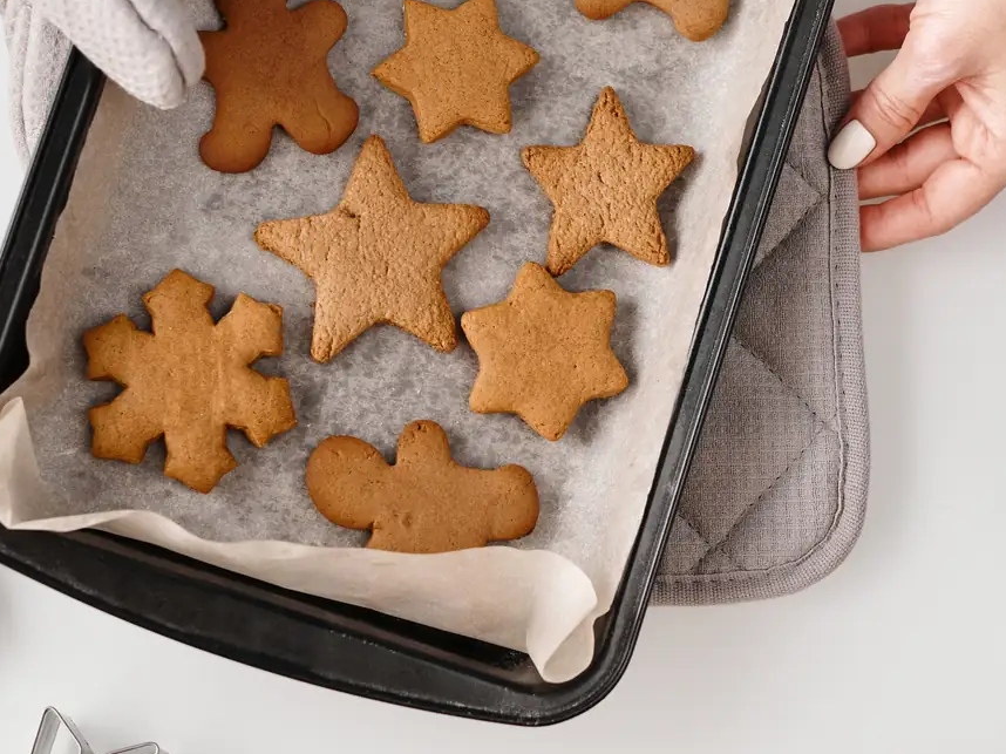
the gingerbread cookie at [420, 494] distance from lens = 55.0 centimetres
dist the point at [886, 445] to the gingerbread cookie at [420, 494] = 17.4 centimetres
camera-to-point at [863, 544] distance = 59.3 centimetres
the point at [886, 445] depth from viewpoint = 60.0 centimetres
